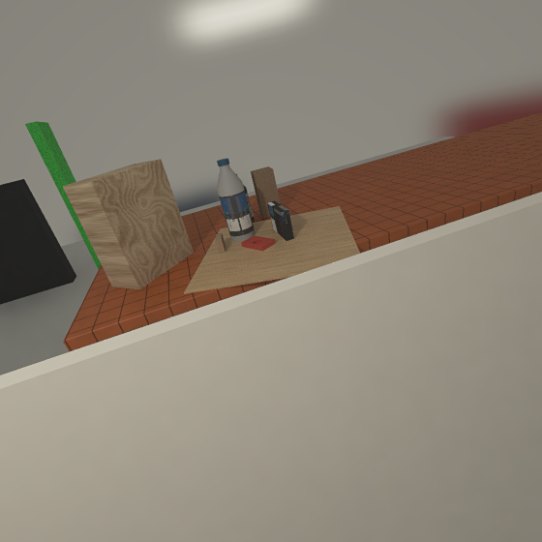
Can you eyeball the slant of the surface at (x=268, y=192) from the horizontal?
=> 90°
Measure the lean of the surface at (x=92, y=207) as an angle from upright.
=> 0°
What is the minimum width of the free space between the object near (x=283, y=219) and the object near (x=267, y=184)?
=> 121 millimetres
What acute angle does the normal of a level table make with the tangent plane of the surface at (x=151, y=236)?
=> 0°
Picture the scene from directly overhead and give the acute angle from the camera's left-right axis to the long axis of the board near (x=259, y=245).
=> 46°
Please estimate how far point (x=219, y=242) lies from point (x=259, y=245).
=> 107 millimetres
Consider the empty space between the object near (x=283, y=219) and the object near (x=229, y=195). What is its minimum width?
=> 51 millimetres
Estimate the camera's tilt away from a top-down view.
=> 64°
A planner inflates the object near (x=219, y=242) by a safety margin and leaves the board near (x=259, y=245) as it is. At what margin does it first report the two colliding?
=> 45 millimetres
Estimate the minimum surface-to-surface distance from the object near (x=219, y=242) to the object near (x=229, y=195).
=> 26 millimetres
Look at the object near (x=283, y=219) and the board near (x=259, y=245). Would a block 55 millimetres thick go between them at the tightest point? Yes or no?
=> No
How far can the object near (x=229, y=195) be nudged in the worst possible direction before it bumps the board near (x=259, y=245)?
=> 23 millimetres
